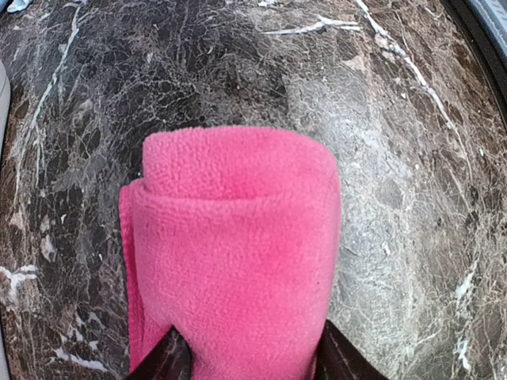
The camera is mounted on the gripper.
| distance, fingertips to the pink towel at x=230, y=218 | 2 inches |
